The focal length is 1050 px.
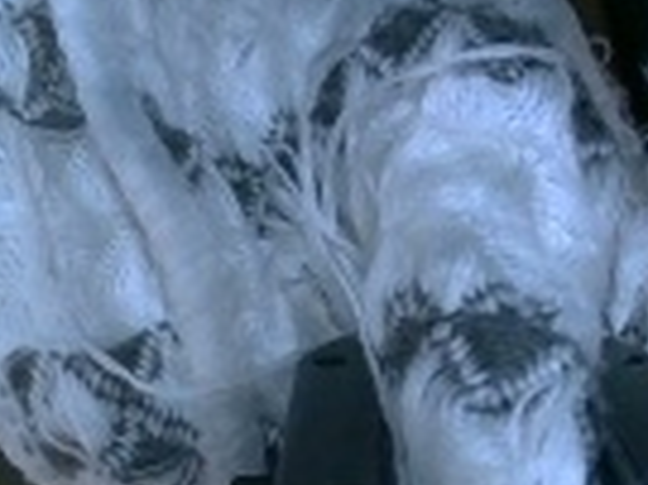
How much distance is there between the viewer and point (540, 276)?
8.7 cm

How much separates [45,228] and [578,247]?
0.048m

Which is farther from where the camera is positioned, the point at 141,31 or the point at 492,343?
the point at 141,31

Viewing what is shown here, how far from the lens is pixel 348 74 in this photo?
0.327 ft

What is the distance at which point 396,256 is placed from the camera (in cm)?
8.9

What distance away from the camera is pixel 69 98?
0.337 feet

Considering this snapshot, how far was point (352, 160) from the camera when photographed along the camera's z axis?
0.096 m

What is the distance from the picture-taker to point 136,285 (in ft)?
0.313

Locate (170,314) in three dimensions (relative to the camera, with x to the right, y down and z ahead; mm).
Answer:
(-14, 7, 94)

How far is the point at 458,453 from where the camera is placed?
77 mm

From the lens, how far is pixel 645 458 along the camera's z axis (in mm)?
77

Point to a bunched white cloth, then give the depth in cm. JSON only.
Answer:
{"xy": [324, 132], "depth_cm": 9.9}

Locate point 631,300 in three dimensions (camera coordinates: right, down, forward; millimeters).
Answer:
(29, 6, 98)
